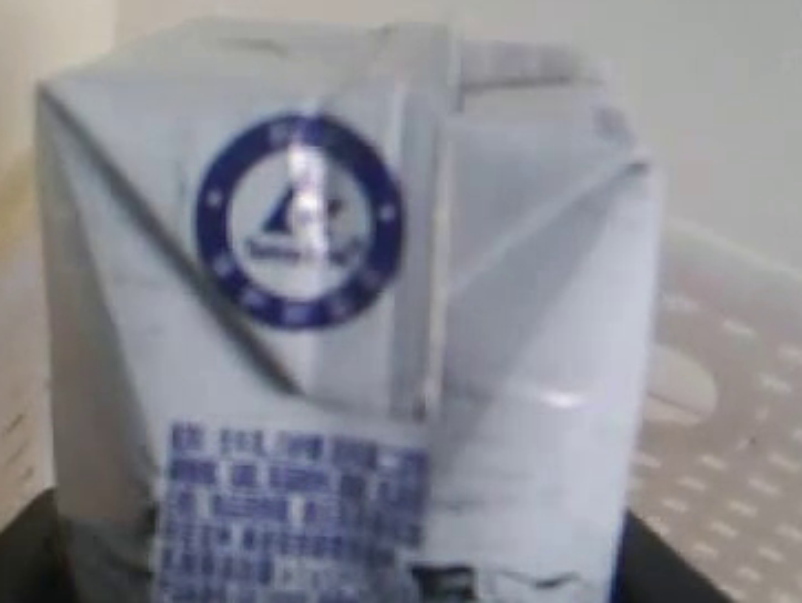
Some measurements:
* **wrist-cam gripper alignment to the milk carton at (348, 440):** Right: 0.00 meters; up: 0.03 meters.
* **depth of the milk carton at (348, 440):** 0.08 meters.
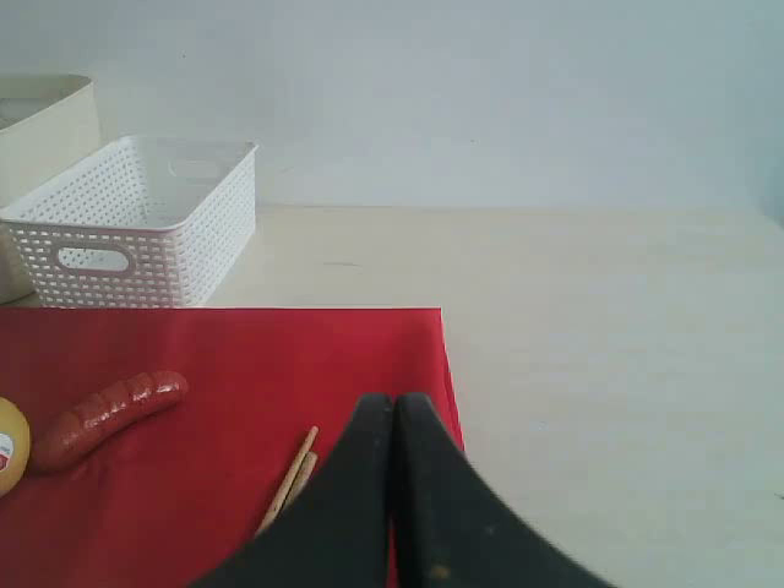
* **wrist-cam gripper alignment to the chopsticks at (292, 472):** Left: 0.06 meters; down: 0.16 meters.
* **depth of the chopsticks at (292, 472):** 0.35 meters.
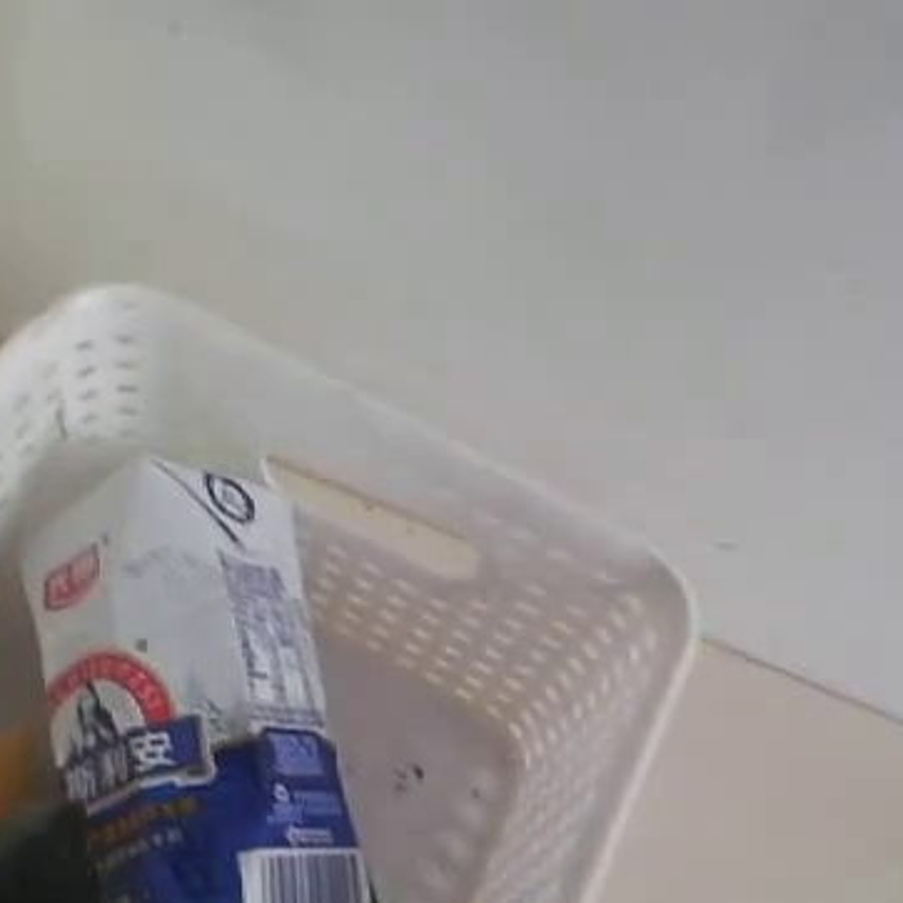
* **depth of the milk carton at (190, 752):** 0.23 meters.
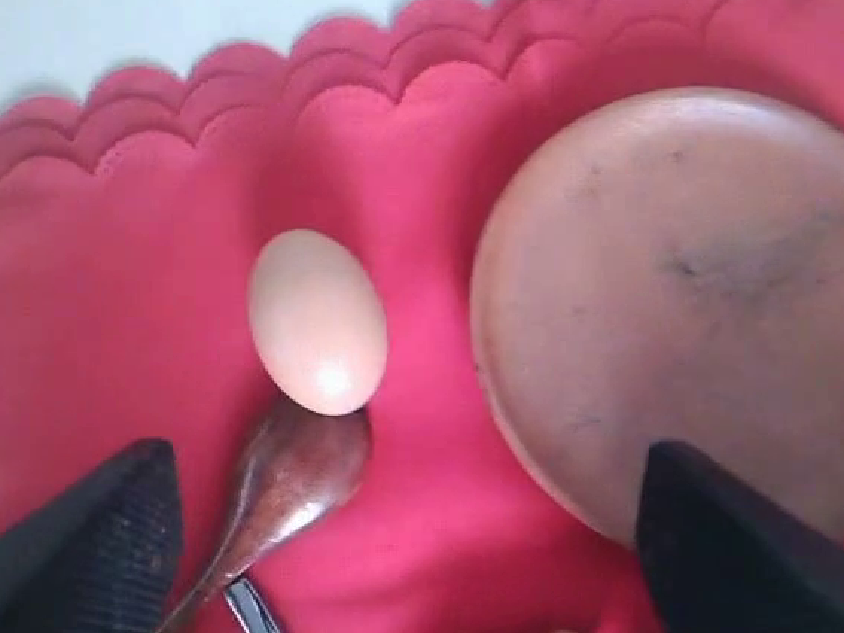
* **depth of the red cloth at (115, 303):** 0.25 meters.
